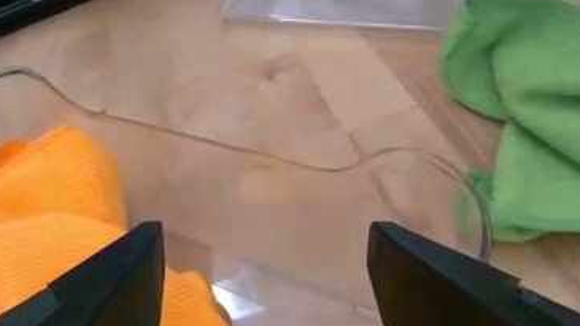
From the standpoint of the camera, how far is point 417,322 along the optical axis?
0.092 metres

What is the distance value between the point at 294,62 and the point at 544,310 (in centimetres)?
32.2

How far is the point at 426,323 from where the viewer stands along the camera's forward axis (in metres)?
0.089

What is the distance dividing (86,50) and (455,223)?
0.351 metres

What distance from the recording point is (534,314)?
71 mm

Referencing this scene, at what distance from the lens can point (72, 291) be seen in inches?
2.77

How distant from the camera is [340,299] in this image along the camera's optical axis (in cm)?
25.4

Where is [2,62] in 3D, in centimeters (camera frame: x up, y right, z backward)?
(9.9, -28.2, -47.3)

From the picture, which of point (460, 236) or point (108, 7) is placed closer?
point (460, 236)

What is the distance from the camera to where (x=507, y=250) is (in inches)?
10.09

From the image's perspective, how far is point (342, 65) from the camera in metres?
0.367

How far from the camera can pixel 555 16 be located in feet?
0.983

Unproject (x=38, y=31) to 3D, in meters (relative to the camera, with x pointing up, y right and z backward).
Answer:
(0.135, -0.257, -0.498)

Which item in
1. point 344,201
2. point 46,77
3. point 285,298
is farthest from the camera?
point 46,77

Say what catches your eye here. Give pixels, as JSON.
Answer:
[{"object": "clear tray", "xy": [186, 134]}]

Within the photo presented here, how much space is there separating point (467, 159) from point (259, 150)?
0.121 meters

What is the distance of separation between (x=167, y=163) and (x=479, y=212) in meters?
0.189

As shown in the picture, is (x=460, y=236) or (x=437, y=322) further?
(x=460, y=236)
